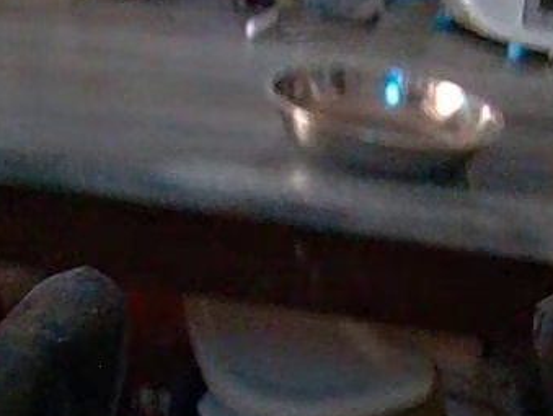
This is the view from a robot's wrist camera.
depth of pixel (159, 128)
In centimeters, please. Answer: about 39.7 cm
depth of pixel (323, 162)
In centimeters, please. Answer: about 37.2 cm
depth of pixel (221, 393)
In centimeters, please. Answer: about 77.4 cm
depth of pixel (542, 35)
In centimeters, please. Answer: about 65.9 cm
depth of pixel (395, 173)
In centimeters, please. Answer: about 35.4 cm
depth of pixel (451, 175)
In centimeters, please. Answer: about 36.9 cm
